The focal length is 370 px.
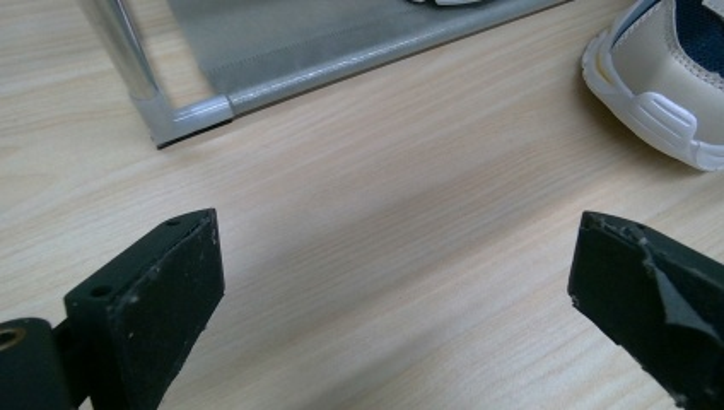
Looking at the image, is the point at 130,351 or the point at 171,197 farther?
the point at 171,197

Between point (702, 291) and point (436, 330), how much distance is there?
90 millimetres

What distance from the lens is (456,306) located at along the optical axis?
14.5 cm

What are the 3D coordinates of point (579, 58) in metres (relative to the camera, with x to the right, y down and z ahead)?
(0.128, -0.086, 0.216)

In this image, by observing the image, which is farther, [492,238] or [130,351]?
[492,238]

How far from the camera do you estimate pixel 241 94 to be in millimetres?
170

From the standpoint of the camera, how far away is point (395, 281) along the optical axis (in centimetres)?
14.8

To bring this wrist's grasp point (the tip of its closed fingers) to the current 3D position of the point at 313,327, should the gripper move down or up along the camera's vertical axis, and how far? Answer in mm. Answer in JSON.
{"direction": "down", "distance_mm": 38}

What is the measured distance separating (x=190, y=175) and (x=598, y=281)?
153mm

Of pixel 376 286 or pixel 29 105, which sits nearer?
pixel 376 286

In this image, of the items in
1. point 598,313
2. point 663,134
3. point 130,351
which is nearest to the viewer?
point 130,351

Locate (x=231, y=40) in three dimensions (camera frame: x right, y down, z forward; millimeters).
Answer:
(-69, -86, 193)

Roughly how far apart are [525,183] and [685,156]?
0.231 feet

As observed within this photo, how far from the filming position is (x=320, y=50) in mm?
193

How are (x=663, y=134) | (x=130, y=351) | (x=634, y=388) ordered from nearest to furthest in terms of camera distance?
(x=130, y=351)
(x=634, y=388)
(x=663, y=134)

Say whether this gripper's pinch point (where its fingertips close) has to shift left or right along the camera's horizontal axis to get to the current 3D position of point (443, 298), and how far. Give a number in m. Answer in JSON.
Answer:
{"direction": "right", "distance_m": 0.022}

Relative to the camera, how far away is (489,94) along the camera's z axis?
0.197 meters

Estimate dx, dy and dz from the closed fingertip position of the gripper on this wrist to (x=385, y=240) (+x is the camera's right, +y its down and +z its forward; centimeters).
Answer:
(0.0, 0.7, 4.2)

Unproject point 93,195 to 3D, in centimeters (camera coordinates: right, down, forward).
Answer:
(-11.2, -0.4, 15.3)

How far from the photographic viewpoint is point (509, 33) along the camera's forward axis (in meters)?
0.221

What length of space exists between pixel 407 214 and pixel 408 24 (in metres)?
0.115

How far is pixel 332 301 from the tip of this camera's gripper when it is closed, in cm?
4.6

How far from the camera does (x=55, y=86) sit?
176mm

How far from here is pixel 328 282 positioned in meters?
0.146

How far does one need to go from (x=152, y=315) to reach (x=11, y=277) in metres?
0.116

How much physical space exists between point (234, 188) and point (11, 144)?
0.100 meters

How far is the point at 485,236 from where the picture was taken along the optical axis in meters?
0.160
